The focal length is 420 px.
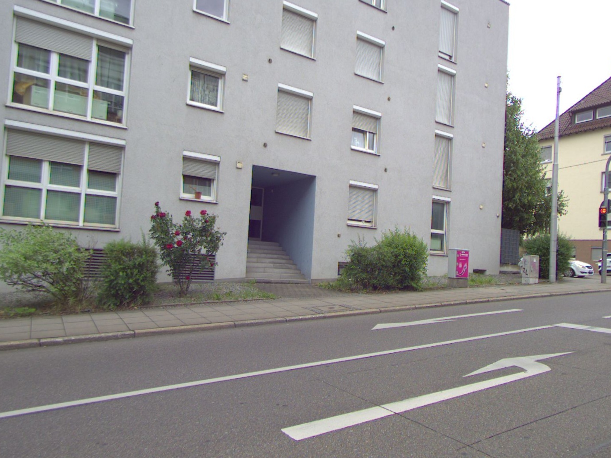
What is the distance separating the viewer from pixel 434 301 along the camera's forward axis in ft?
37.3

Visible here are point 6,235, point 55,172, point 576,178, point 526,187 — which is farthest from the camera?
point 576,178

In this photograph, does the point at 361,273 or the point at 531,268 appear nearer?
the point at 361,273

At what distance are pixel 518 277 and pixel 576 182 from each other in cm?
2471

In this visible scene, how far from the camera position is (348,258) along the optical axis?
1352 centimetres

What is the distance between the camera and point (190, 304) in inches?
375

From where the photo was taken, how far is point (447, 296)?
1207cm

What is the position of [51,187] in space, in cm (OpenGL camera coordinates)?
(-659, 102, -1080)

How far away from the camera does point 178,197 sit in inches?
488

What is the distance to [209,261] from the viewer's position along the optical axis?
10.5 m

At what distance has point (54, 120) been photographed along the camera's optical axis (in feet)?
35.0

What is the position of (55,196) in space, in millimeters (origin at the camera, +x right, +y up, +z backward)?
(-6556, 828, -10898)

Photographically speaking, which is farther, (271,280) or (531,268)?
(531,268)

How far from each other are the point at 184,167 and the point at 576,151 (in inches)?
1419

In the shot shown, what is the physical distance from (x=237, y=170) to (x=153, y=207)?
10.4ft

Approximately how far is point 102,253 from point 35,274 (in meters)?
1.33

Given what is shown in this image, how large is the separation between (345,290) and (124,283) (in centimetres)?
631

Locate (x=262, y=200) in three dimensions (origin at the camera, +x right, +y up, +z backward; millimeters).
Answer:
(-1837, 1175, -18220)

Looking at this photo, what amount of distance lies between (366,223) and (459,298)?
5.17 m

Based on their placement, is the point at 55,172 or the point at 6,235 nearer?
the point at 6,235

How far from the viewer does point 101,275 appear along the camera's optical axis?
30.3 ft

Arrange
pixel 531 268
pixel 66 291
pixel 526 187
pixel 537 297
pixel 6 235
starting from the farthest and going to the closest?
pixel 526 187 > pixel 531 268 > pixel 537 297 > pixel 6 235 > pixel 66 291

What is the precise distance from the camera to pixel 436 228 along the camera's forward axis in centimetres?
1873
